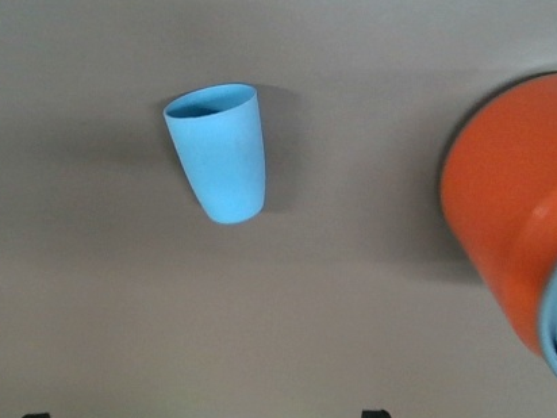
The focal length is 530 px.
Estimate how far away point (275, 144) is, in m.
0.479
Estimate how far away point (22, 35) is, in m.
0.452
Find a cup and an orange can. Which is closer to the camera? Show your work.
Cup: at (214, 122), depth: about 40.3 cm
Orange can: at (556, 173), depth: about 31.8 cm
Depths: 31.8 < 40.3
Answer: orange can
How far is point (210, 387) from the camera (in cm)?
63.2
